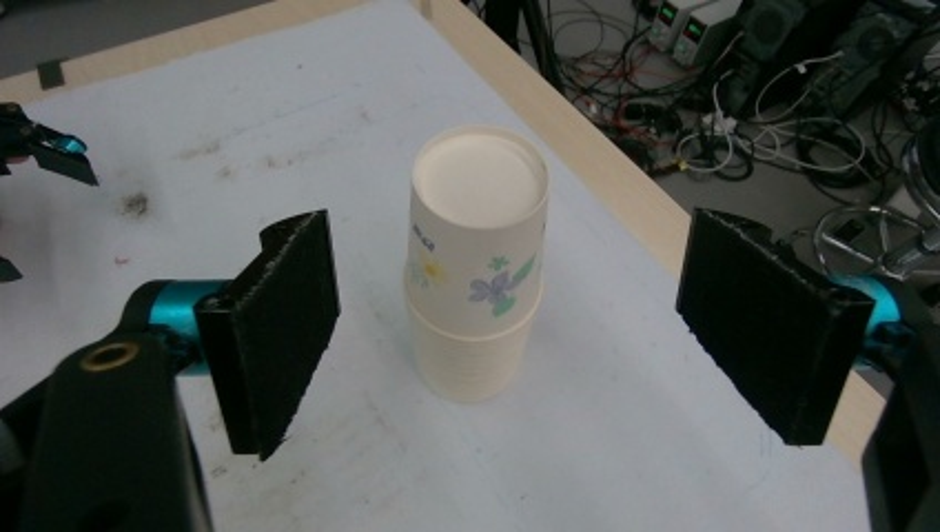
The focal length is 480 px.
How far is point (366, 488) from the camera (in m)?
0.291
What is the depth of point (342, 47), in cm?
51.7
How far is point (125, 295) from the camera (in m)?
0.354
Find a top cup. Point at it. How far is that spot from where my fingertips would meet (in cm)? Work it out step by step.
Where the fingertips would meet: pixel (507, 293), depth ≈ 11.2 cm
Top cup: pixel (482, 174), depth ≈ 19.1 cm
Forward = object depth − fingertip depth = 19.1 − 11.2 = 7.9 cm
Right of the fingertips ≈ -0.4 cm
Down from the fingertips ≈ -4.3 cm
Straight-line distance = √(forward² + right² + down²) = √(7.9² + (-0.4)² + (-4.3)²) = 9.0 cm
